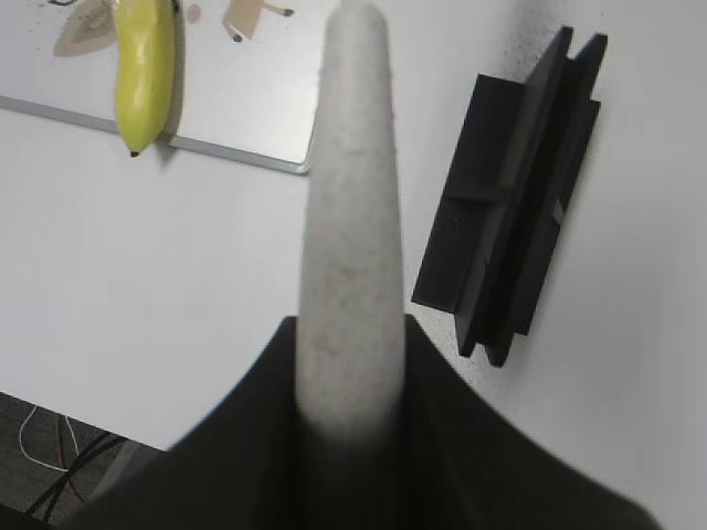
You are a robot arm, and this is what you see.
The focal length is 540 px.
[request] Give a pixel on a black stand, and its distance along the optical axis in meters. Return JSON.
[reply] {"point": [515, 199], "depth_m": 0.232}
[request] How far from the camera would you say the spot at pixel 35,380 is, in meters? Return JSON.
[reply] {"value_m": 0.424}
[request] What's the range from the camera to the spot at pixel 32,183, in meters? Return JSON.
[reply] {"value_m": 0.413}
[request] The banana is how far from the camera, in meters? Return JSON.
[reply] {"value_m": 0.352}
